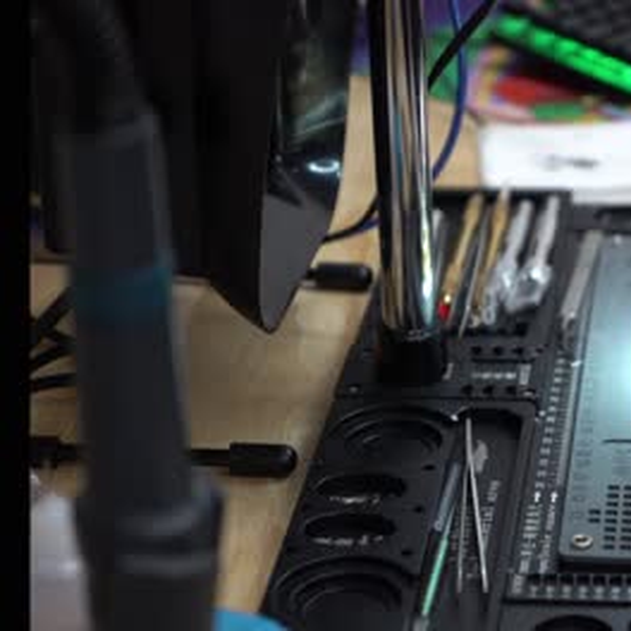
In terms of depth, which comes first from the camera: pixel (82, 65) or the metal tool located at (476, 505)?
Pixel (82, 65)

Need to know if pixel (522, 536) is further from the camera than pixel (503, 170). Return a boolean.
False

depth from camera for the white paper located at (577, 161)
1.62 m

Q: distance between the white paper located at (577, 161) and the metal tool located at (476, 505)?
0.42 m

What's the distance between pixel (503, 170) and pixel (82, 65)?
0.80 m

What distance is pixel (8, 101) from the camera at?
1.26 m

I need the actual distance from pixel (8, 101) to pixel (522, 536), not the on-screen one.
0.35 m

